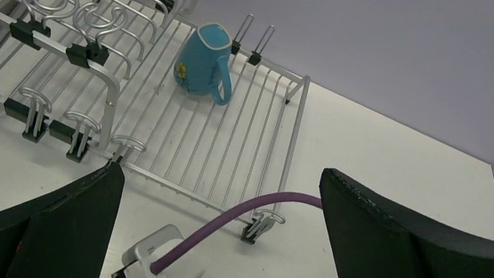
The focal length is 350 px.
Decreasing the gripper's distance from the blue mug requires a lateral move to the left.
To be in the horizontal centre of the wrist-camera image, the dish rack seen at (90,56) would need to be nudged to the right.
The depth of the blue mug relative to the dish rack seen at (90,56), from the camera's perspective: farther.
